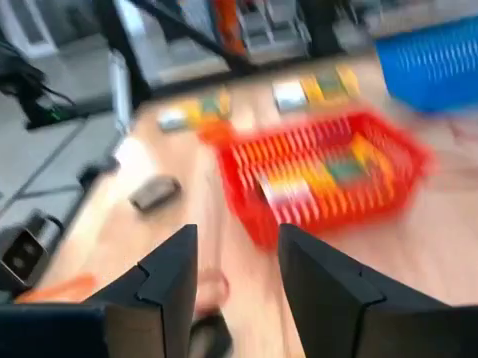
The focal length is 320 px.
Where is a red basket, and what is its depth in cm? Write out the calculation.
Location: (351, 203)
Edge pixels: (227, 201), (416, 144)
Size in pixels = √((416 − 227)² + (201 − 144)²) = 197 px
True size ≈ 14.9 cm
Depth = focal length × true size / size in pixels = 320 × 14.9 / 197 = 24.2 cm
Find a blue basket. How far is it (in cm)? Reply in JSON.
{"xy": [447, 61], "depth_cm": 42.7}
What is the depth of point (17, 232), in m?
0.304
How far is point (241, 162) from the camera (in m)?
0.330
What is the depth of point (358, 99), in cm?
45.8
